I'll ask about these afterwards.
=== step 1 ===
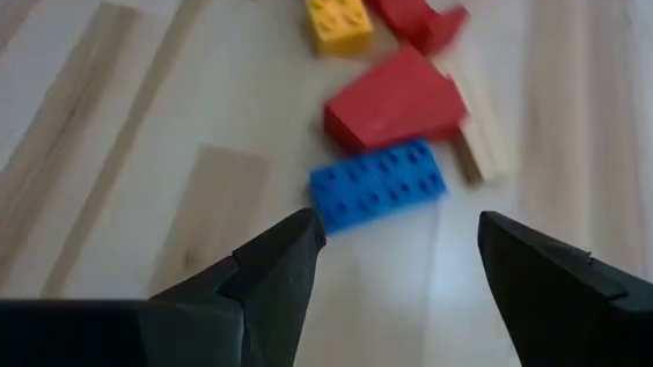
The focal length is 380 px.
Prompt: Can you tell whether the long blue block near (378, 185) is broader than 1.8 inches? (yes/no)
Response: no

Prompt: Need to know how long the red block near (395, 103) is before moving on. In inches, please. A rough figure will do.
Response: 3 inches

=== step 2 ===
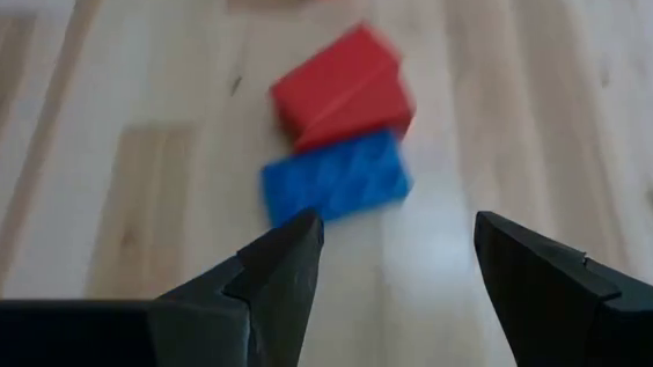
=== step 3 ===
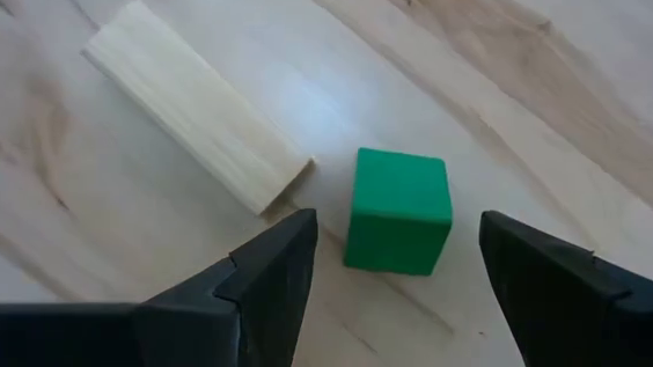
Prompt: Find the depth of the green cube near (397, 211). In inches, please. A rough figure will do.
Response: 4 inches

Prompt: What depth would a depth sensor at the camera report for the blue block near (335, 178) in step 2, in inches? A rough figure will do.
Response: 7 inches

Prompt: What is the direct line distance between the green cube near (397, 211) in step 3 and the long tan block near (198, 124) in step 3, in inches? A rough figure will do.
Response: 3 inches

